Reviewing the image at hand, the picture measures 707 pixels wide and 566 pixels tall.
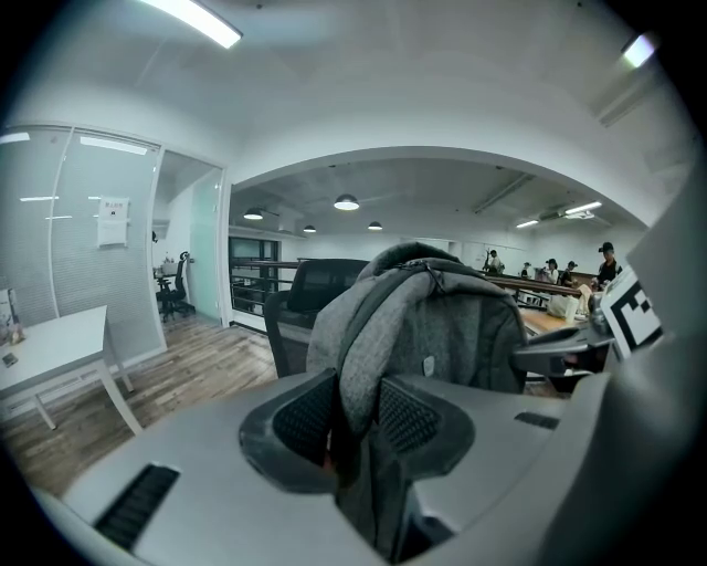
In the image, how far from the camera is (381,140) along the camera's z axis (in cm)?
135.2

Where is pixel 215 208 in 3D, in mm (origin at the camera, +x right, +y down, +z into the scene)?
(-2015, -1118, 1906)

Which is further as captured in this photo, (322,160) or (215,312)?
(215,312)

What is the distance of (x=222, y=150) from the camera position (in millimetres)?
1659

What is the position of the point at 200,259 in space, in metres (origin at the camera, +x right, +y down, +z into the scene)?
(-2.563, -0.425, 2.197)

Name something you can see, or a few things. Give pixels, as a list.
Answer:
- bag [442, 333]

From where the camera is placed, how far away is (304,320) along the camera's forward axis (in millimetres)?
549

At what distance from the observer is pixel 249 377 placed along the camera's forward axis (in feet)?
4.257

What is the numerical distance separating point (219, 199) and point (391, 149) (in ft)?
7.801

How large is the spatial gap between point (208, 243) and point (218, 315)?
1146 millimetres

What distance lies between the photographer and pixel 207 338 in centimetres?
180.4

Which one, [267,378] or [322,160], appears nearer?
[267,378]

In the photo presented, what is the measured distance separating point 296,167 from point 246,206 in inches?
164.33

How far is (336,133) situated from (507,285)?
7.741 feet

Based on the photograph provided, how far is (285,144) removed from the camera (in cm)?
168.0

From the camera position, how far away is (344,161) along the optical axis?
64.94 inches

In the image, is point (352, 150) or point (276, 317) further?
point (352, 150)

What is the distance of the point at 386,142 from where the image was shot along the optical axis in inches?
52.81
